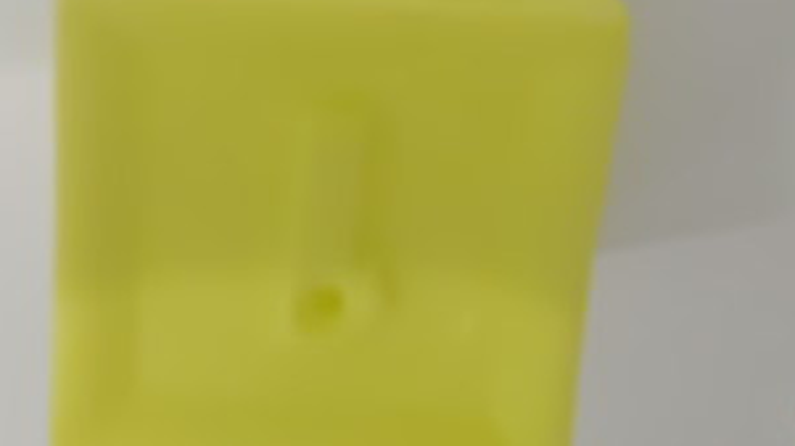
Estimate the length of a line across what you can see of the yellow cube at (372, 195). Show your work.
True span ≈ 5.6 cm
Endpoints: (59, 174), (599, 211)
Apparent span = √((599 - 59)² + (211 - 174)²) = 541 px
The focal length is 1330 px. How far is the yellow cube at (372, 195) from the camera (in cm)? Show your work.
Distance from the camera = focal length · true span / apparent span = 1330 · 5.6 / 541 = 13.8 cm
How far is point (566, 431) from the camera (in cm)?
14.5
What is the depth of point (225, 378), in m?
0.14
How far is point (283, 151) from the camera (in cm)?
13.5
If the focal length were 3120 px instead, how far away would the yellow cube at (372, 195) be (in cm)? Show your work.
Distance from the camera = focal length · true span / apparent span = 3120 · 5.6 / 541 = 32.3 cm
